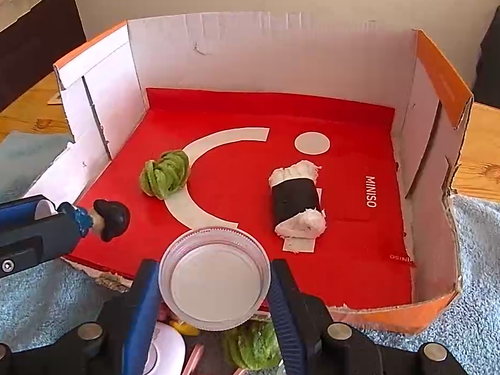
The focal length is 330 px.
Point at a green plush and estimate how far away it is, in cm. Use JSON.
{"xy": [165, 175], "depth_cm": 24.5}
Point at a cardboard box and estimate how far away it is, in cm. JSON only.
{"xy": [209, 57], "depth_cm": 30.8}
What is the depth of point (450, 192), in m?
0.157
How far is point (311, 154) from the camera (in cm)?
27.7
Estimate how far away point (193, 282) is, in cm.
12.0
